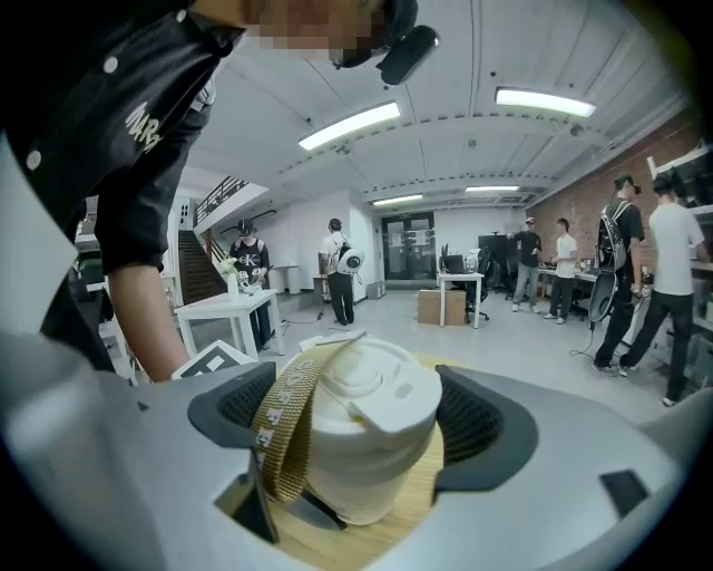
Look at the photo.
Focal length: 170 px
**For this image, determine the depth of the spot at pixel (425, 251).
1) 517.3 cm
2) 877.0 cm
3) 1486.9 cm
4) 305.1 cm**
1

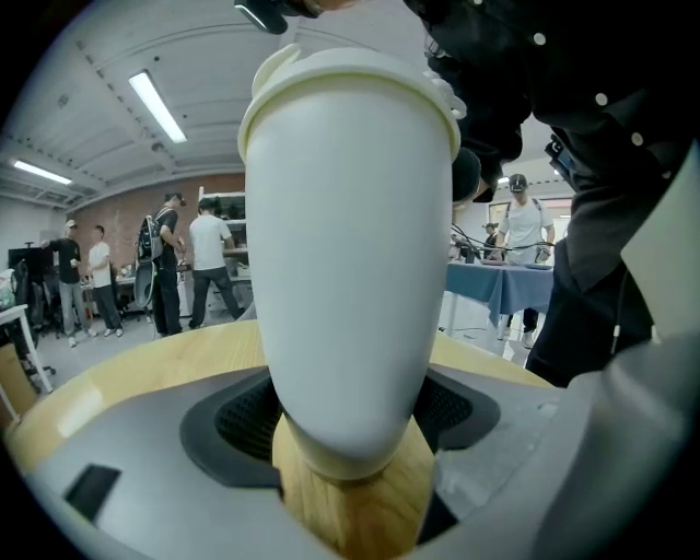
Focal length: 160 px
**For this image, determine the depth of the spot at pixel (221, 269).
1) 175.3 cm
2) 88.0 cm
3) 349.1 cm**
1

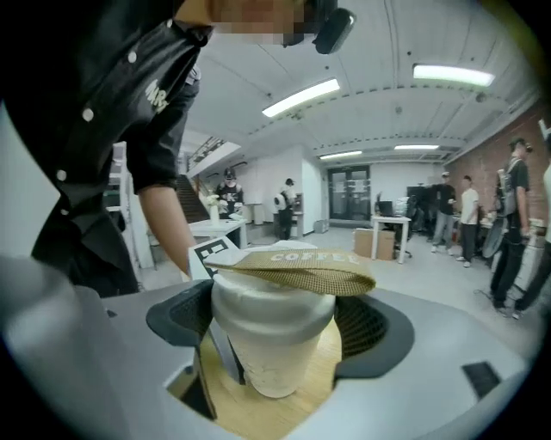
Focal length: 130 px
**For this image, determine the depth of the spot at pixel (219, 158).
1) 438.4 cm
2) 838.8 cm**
1

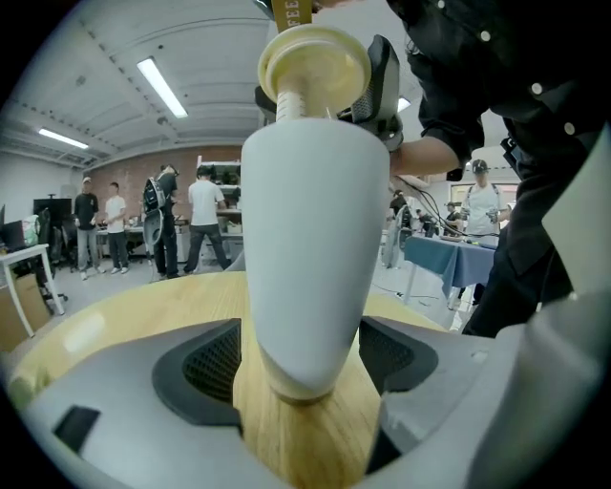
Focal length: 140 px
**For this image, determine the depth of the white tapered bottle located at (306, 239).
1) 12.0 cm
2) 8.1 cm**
2

